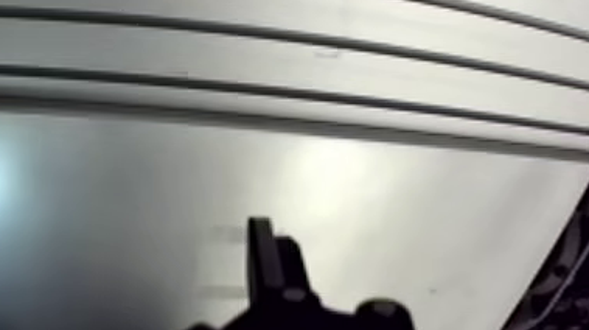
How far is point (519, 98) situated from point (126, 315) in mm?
451

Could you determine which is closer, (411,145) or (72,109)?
(72,109)

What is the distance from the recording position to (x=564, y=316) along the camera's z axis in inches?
93.07

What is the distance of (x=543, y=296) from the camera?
70.2 centimetres

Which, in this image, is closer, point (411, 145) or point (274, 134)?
point (274, 134)

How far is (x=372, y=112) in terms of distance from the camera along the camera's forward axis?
517 millimetres

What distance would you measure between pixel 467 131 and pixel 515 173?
0.08 metres

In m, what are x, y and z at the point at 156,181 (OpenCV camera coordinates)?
(-0.119, 0.014, 0.504)

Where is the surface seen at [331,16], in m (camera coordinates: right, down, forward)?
(0.031, -0.115, 0.456)

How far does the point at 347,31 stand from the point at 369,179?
0.14m

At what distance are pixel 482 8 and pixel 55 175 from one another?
393mm

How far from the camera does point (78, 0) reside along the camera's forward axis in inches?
16.00

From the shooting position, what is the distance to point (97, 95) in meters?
0.46

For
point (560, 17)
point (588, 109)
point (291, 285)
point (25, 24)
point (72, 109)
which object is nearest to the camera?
point (291, 285)

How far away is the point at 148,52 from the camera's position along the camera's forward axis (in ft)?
1.45

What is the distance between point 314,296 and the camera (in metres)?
0.13

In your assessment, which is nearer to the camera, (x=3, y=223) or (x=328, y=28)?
(x=328, y=28)

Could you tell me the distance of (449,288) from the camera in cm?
66.1

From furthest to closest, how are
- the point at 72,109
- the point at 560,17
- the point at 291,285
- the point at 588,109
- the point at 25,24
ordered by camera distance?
the point at 588,109 → the point at 560,17 → the point at 72,109 → the point at 25,24 → the point at 291,285

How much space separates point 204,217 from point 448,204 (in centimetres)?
24.1

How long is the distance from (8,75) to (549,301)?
0.66 meters

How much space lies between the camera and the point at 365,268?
2.022 ft

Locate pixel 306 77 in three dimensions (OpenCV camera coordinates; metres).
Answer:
(0.011, -0.071, 0.483)
